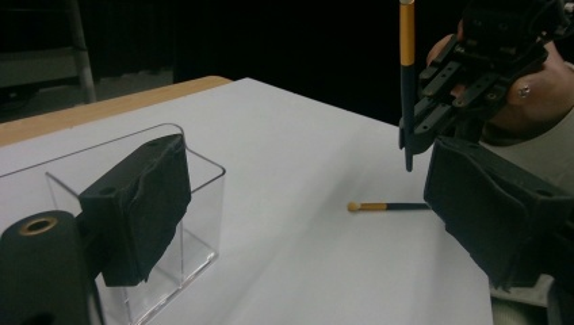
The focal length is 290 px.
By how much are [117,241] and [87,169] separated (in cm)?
14.4

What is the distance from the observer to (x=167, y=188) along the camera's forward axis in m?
0.08

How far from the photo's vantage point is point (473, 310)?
24.5 cm

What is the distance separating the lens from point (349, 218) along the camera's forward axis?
32.1cm

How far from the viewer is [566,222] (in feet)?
0.20

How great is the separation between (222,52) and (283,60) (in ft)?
1.21

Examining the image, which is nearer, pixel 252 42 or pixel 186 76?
pixel 252 42

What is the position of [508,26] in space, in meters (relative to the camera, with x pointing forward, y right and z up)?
(0.216, 0.164, 0.101)

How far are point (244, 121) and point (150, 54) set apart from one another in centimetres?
230.9

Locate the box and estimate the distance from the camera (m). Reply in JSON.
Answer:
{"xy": [203, 203], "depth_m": 0.196}

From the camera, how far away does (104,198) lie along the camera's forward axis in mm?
62

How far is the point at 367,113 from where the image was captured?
3.670 feet

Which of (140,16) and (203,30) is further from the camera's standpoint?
(140,16)

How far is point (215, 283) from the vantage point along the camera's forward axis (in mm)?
228

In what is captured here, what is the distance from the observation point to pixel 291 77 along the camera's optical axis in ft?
4.14

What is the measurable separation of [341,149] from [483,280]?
245 millimetres

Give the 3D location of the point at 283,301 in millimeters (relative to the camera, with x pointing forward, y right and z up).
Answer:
(225, -2, -106)

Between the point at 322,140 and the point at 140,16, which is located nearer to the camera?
the point at 322,140
